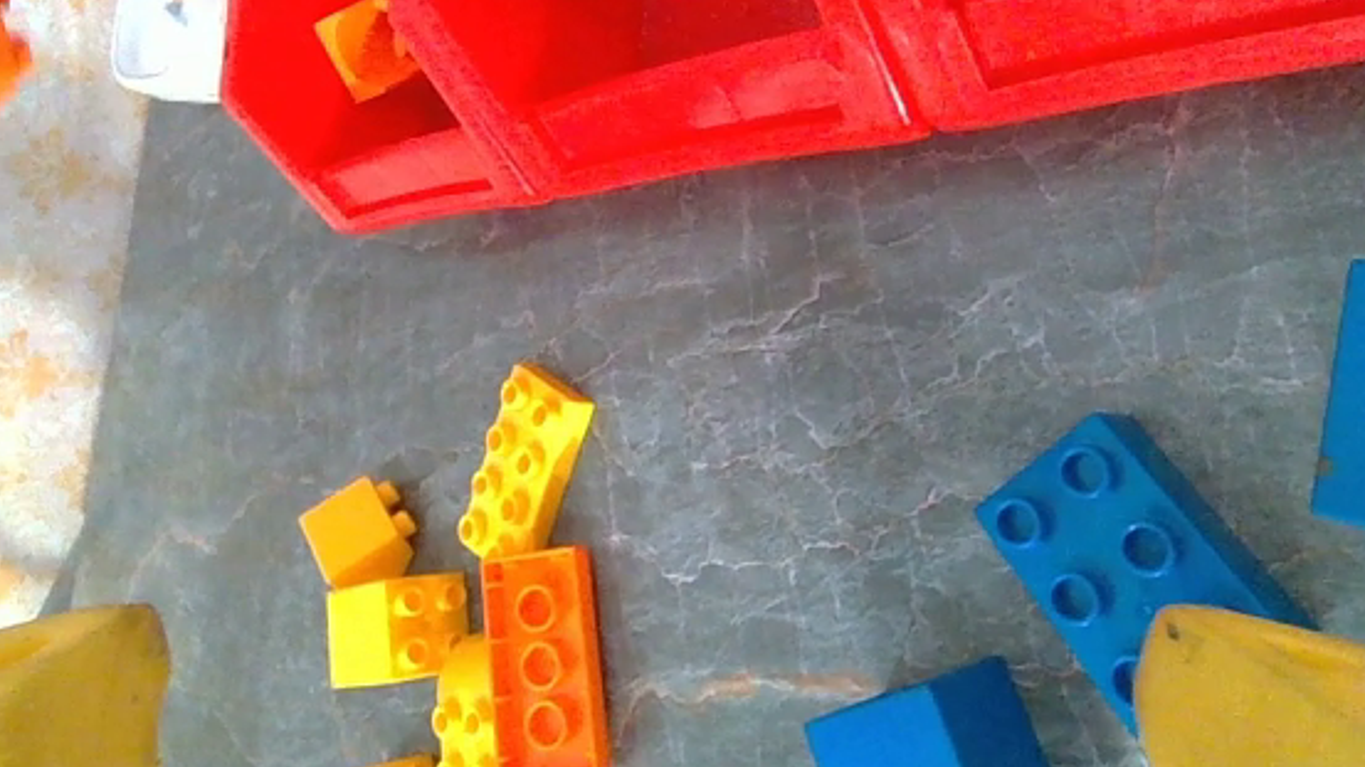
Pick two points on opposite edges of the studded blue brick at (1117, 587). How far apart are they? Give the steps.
Real size ≈ 3.5 cm
Endpoints: (1061, 632), (1214, 511)
Size in pixels = sqrt((1214 - 1061)^2 + (632 - 511)^2) = 195 px
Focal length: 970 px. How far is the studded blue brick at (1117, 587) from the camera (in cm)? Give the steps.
Depth = focal length * real size / size in pixels = 970 * 3.5 / 195 = 17.4 cm
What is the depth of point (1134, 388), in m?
0.189
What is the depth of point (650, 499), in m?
0.276
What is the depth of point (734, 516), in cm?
25.4
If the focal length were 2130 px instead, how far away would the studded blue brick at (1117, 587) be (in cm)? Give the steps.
Depth = focal length * real size / size in pixels = 2130 * 3.5 / 195 = 38.2 cm
